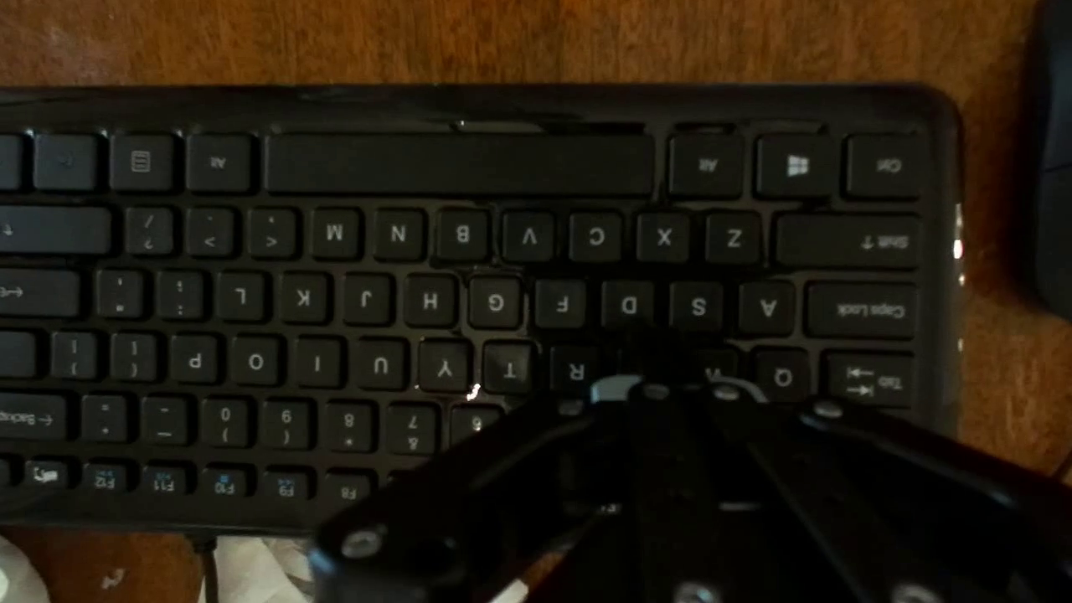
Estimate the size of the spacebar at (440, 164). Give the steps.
True size ~ 11.1 cm
Edge pixels: (265, 164), (653, 164)
Size in the image = 653 - 265 = 388 px
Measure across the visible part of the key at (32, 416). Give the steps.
True size ~ 1.4 cm
Edge pixels: (32, 438), (34, 393)
Size in the image = sqrt((34 - 32)**2 + (438 - 393)**2) = 45 px
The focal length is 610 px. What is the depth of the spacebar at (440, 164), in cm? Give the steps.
Distance from the camera = focal length * true size / size in the image = 610 * 11.1 / 388 = 17.5 cm
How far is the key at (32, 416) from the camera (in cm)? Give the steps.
Distance from the camera = focal length * true size / size in the image = 610 * 1.4 / 45 = 19.0 cm
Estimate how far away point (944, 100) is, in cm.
16.7
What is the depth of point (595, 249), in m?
0.172
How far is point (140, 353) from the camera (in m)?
0.184
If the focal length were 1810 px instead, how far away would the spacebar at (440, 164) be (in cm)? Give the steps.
Distance from the camera = focal length * true size / size in the image = 1810 * 11.1 / 388 = 51.8 cm
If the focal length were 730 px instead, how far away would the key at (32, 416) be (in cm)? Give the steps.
Distance from the camera = focal length * true size / size in the image = 730 * 1.4 / 45 = 22.7 cm
